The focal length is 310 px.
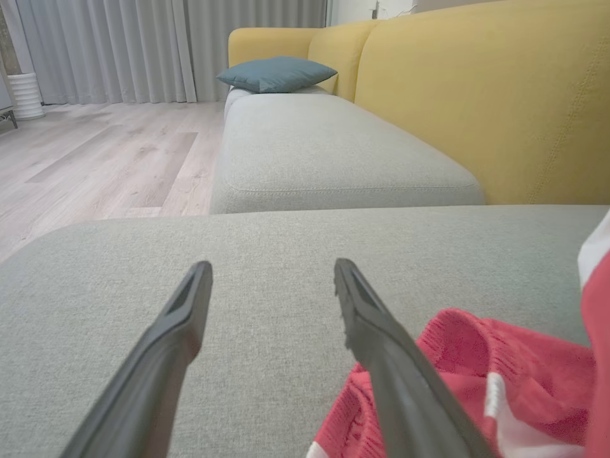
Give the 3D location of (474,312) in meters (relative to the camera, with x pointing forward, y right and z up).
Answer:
(0.259, 0.135, -0.067)

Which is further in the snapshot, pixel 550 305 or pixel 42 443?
pixel 550 305

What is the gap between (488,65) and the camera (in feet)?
2.35

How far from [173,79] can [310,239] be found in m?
3.60

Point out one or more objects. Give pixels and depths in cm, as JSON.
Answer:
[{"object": "wooden floor", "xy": [24, 172], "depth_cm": 143.7}, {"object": "yellow backrest", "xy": [500, 95], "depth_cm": 68.5}]

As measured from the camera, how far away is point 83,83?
3076 mm

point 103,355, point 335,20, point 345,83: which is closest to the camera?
point 103,355

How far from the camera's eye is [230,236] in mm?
353

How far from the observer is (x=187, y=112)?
2870mm

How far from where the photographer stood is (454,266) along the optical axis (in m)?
0.31

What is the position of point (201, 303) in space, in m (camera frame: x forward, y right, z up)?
(0.086, -0.030, -0.021)

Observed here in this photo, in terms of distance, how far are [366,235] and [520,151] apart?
0.47 m

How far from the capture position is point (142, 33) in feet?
9.78

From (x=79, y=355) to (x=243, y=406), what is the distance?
0.13m

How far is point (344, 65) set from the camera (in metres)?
1.63

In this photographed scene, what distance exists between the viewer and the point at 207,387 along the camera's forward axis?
0.623 feet

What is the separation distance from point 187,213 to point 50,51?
325.3 cm

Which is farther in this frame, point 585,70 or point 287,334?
point 585,70
